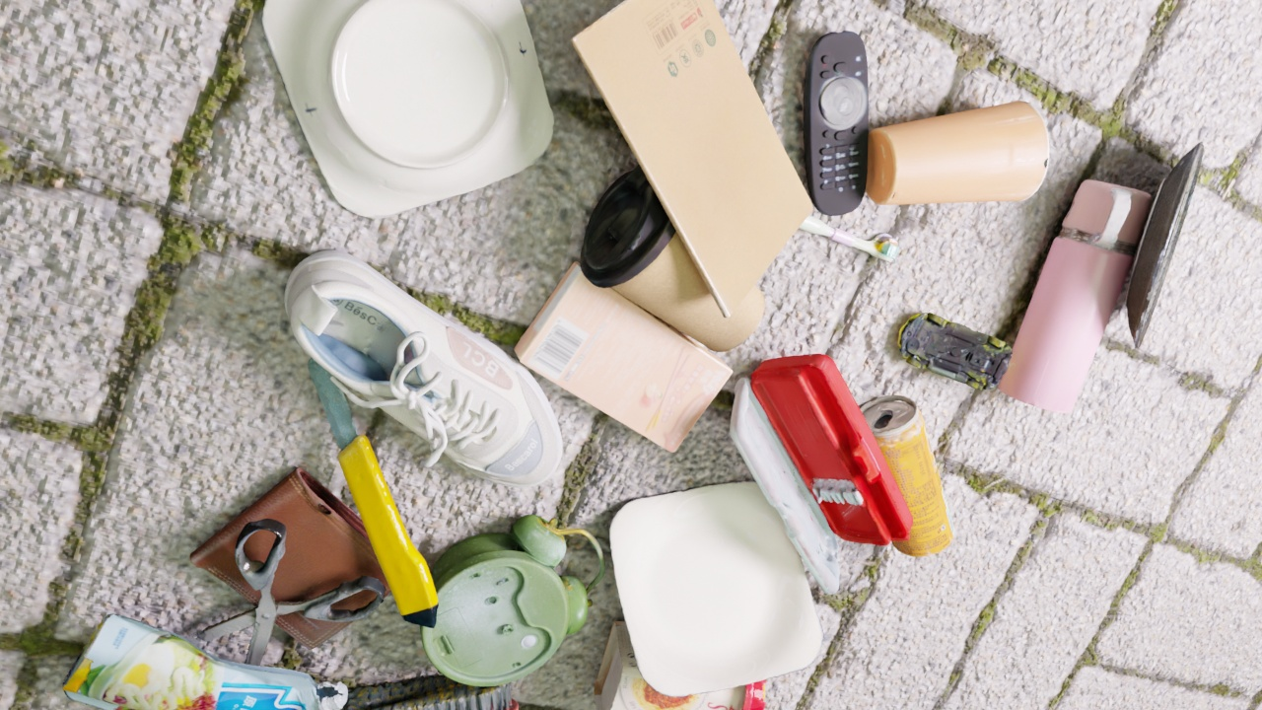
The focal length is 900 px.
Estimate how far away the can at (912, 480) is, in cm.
80.9
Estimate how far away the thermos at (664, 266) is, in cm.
65.9
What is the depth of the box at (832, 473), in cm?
74.9
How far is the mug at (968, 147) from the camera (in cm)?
70.5
